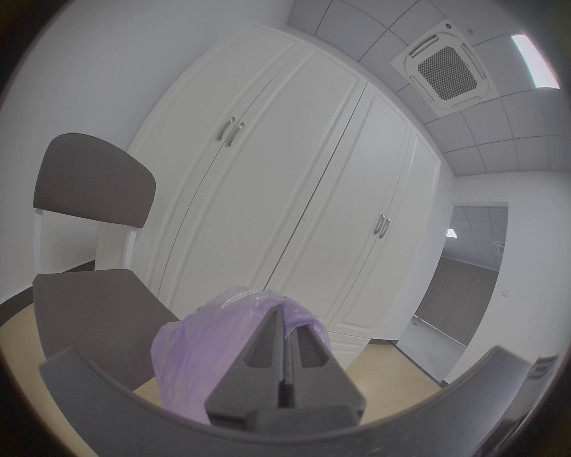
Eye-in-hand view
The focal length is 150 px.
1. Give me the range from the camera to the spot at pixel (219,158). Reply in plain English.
Depth: 20.1 in.
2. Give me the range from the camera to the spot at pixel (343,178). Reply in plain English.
Depth: 24.4 in.
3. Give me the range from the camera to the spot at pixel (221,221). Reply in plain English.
Depth: 21.2 in.
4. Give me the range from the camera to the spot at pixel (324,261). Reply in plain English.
Depth: 25.4 in.
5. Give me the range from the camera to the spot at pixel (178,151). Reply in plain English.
Depth: 18.6 in.
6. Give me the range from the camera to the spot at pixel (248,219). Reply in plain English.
Depth: 22.0 in.
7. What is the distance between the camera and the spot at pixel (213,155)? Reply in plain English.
About 19.9 in.
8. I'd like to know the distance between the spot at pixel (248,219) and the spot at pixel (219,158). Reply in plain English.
It's about 9.9 in.
